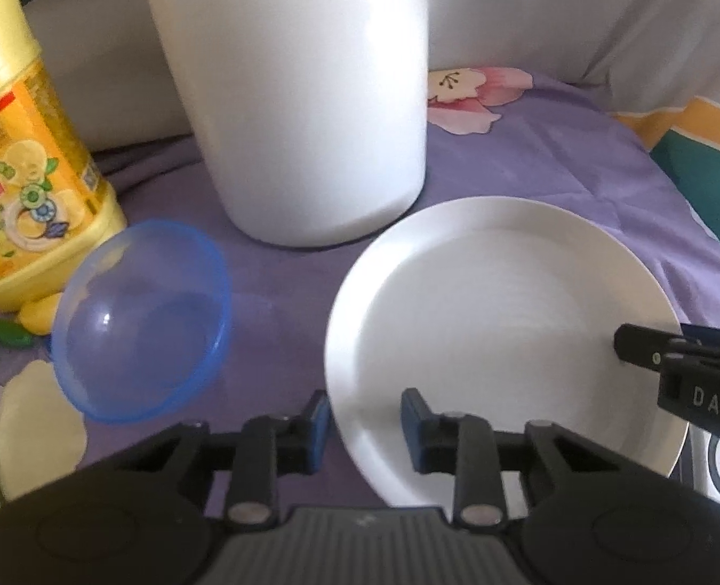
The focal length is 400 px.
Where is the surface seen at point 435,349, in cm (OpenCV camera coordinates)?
(3.5, 2.6, 18.2)

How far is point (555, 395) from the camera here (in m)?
0.168

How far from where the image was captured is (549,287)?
7.84 inches

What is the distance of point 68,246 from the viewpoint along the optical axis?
0.207m

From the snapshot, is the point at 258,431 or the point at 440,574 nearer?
the point at 440,574

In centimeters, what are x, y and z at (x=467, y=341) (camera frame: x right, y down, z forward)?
(5.2, 2.4, 18.6)

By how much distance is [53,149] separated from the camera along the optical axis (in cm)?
16.5

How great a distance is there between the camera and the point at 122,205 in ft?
0.896

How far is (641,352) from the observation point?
0.495 feet

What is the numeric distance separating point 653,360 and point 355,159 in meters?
0.178

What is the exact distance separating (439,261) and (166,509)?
6.92 inches

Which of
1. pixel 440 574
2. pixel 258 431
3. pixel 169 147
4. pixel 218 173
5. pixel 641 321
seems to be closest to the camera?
pixel 440 574

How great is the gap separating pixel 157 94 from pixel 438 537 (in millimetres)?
335

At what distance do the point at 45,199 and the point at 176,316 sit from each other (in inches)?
4.47

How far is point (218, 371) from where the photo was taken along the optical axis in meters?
0.192

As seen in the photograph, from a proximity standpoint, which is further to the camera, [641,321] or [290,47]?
[641,321]

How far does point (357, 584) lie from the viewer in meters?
0.044

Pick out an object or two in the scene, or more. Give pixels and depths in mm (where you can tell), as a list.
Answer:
- yellow detergent bottle (8, 163)
- white plate (498, 328): 190 mm
- clear blue bowl (142, 318)
- tall white jug (291, 94): 163 mm
